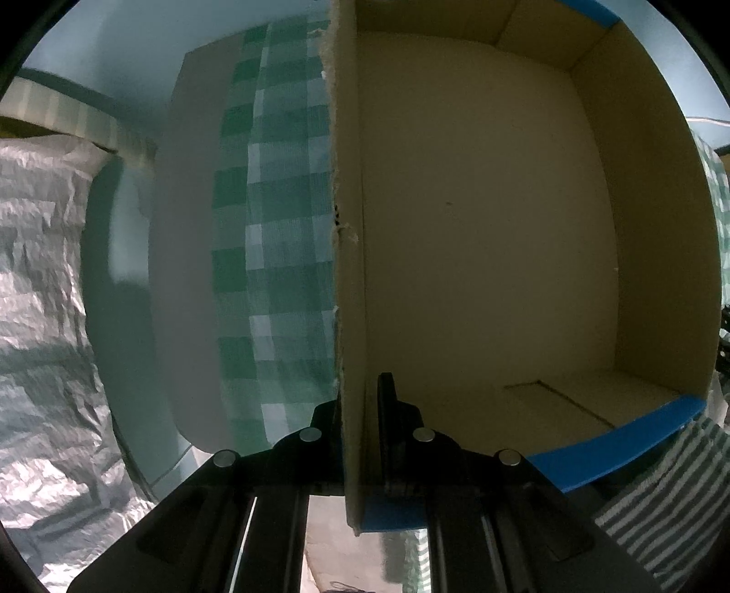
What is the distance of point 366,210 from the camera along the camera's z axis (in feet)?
0.529

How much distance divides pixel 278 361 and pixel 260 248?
73 mm

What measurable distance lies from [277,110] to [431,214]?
0.445 ft

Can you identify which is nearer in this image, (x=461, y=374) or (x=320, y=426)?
(x=320, y=426)

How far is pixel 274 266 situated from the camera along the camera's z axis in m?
0.167

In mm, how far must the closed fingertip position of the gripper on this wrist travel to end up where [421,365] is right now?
53

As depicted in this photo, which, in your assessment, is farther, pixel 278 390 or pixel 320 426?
pixel 278 390

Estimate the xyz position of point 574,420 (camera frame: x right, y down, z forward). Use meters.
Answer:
(0.112, 0.059, 0.111)

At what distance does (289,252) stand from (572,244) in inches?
7.81

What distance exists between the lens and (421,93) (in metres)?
0.151

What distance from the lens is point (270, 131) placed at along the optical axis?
161 mm

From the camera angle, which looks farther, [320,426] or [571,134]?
[571,134]

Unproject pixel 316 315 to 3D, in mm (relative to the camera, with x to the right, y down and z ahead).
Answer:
(-29, 4, 170)

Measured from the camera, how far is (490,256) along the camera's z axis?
0.532ft

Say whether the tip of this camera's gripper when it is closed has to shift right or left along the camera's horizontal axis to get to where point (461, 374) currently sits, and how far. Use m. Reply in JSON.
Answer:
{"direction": "right", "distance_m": 0.062}

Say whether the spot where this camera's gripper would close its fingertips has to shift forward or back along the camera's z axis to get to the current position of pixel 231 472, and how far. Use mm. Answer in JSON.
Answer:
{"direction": "back", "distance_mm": 71}

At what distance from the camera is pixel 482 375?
169 millimetres

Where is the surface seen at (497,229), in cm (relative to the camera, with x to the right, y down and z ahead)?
(8.4, -5.1, 16.0)

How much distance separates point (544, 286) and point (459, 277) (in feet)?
0.213

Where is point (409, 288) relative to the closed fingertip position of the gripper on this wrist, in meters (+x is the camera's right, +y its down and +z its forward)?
(0.027, -0.048, 0.035)

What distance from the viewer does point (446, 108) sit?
0.152 m

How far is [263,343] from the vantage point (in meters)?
0.171

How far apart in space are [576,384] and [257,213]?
243 mm

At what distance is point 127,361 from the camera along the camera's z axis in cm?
28.5

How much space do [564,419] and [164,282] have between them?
10.70 inches
